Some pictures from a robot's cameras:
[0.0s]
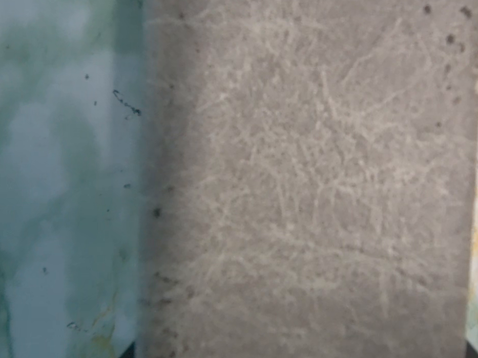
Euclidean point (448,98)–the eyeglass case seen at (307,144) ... 0.03 metres
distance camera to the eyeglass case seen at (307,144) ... 0.06 metres
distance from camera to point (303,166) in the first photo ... 0.06 metres
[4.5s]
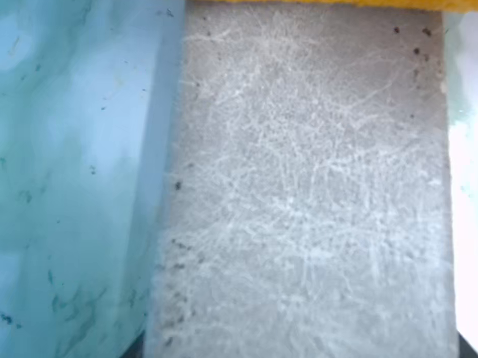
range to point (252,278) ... 0.07 metres
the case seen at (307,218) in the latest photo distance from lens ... 0.07 metres
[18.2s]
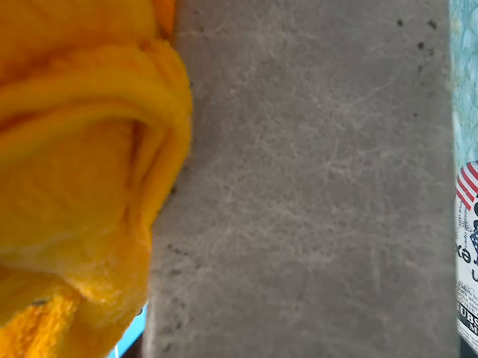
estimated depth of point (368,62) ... 0.07 metres
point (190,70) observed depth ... 0.07 metres
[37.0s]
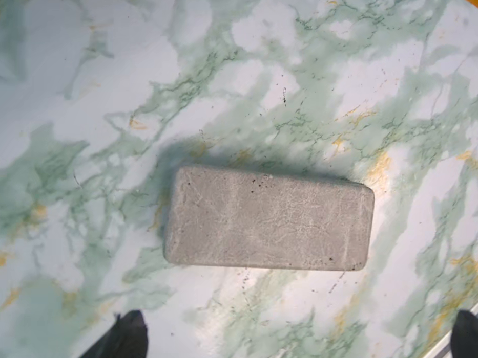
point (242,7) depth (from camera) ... 0.27 metres
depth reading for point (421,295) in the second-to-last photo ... 0.07 metres
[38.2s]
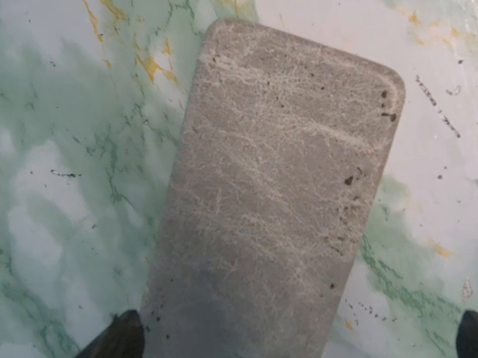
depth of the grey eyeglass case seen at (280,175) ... 0.11 metres
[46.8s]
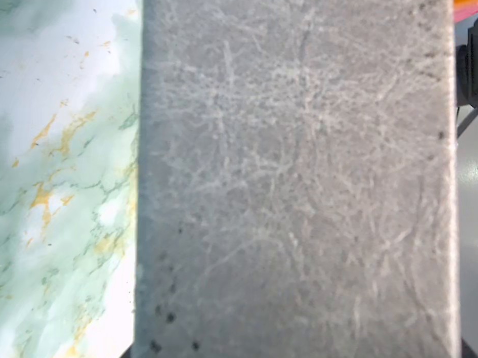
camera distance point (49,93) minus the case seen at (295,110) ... 0.13 metres
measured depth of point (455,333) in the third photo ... 0.07 metres
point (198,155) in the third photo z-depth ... 0.07 metres
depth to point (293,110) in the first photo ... 0.06 metres
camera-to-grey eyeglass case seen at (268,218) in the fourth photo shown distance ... 0.26 metres
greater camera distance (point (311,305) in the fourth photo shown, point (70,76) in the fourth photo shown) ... Point (311,305) in the fourth photo shown
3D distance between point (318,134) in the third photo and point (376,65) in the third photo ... 0.02 metres
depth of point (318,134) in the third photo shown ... 0.07 metres
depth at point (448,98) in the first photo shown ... 0.05 metres
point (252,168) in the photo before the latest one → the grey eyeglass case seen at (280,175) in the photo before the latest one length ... 0.01 metres
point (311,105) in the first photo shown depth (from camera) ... 0.06 metres
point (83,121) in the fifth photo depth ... 0.16 metres
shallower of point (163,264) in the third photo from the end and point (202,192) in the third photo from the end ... Point (202,192) in the third photo from the end
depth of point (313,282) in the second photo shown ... 0.07 metres
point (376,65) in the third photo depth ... 0.07 metres
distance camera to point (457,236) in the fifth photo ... 0.13 metres
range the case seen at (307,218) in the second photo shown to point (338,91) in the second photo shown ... 0.03 metres
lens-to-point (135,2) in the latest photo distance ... 0.21 metres
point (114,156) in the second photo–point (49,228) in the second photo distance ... 0.03 metres
